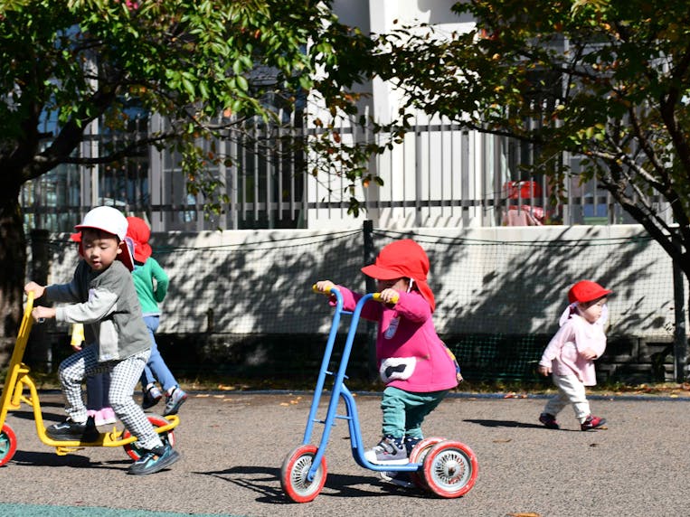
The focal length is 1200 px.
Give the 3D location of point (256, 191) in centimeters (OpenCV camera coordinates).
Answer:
(-114, -87, 1546)

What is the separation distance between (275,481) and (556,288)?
25.4 feet

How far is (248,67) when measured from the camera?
33.9ft

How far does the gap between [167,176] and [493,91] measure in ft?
18.3

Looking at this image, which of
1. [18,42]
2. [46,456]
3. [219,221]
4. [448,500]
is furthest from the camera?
[219,221]

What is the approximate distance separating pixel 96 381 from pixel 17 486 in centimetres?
116

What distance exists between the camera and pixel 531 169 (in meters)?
13.4

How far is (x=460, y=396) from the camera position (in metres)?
11.6

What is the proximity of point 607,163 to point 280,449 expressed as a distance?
20.2 feet

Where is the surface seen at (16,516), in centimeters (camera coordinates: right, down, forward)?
(-152, 120, 558)

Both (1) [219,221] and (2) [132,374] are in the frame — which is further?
(1) [219,221]

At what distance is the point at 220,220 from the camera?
50.7ft

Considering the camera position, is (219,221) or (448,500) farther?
(219,221)

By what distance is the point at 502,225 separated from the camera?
14.7 m

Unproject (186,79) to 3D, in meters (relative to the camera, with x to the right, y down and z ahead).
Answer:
(-1.33, -1.51, 10.10)

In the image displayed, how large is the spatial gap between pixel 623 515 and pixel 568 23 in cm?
629

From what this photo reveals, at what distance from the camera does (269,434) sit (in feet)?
28.9

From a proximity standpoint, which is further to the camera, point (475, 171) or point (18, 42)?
point (475, 171)

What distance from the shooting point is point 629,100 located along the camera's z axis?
1095cm

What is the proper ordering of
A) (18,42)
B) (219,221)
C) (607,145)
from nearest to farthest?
(18,42)
(607,145)
(219,221)

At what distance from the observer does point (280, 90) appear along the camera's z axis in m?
14.4

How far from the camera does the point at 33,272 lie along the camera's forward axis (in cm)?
1500

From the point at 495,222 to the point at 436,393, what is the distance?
341 inches
